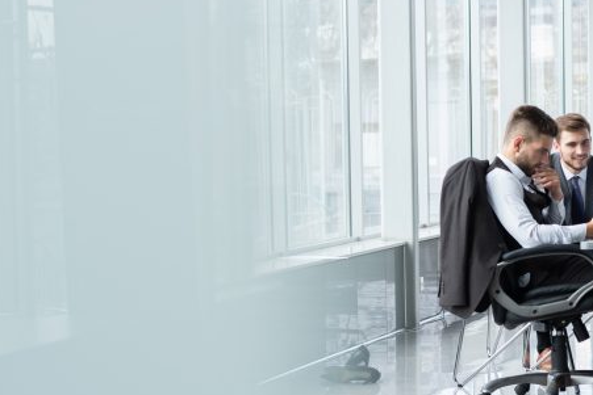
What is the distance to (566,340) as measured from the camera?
6.03m

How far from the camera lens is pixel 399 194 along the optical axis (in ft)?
28.7

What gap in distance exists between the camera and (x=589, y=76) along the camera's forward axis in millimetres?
13333

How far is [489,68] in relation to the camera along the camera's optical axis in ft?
34.4

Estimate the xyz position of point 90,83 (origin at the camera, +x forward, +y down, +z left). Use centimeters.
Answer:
(171, -13, 23)

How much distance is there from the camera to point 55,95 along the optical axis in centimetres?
190

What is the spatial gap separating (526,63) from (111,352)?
893 centimetres

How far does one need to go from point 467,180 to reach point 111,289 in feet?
13.4

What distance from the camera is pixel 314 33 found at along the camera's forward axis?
8149 mm

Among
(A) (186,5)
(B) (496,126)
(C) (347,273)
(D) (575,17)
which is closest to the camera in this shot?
(A) (186,5)

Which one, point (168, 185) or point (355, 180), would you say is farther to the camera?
point (355, 180)

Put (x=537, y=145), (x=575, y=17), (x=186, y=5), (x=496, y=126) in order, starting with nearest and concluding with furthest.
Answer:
(x=186, y=5), (x=537, y=145), (x=496, y=126), (x=575, y=17)

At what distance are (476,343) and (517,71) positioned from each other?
116 inches

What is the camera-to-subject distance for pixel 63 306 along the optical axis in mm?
1994

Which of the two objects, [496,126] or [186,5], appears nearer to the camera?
[186,5]

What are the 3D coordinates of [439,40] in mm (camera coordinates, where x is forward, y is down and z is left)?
(9691, -1015, -924)

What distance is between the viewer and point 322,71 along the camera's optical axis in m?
8.24

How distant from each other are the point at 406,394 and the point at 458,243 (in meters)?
0.94

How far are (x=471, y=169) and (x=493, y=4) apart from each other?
492cm

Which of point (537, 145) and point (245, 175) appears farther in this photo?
point (537, 145)

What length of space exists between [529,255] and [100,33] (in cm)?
413

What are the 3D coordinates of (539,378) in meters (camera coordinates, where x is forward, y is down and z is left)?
(6.02, 0.74, -0.99)

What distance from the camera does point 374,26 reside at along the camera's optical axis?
8.65m
